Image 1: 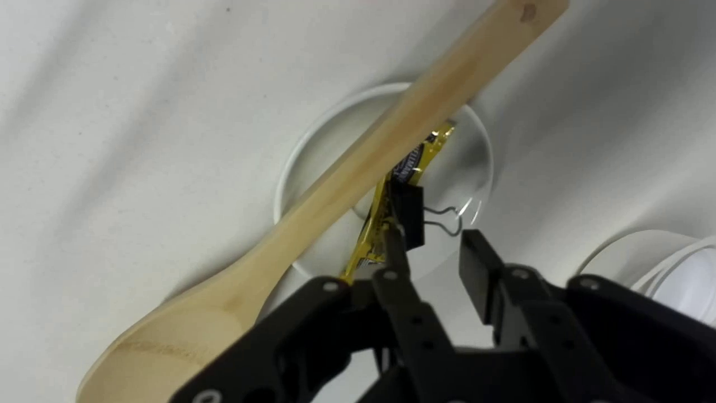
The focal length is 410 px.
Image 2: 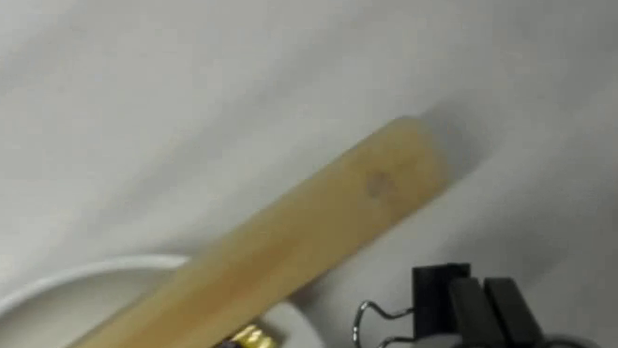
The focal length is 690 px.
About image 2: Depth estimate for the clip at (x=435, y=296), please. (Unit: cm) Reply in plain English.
Roughly 18.4 cm from the viewpoint.
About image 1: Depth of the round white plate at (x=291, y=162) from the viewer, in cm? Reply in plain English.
Roughly 19.2 cm.
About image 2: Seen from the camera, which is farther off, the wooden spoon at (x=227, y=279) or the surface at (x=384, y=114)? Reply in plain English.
It would be the surface at (x=384, y=114).
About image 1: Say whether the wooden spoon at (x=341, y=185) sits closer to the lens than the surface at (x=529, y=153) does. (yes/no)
Yes
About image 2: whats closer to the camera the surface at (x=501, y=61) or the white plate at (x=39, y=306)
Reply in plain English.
Pretty sure it's the white plate at (x=39, y=306).
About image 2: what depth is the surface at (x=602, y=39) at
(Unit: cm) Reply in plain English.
It's 23.4 cm away.
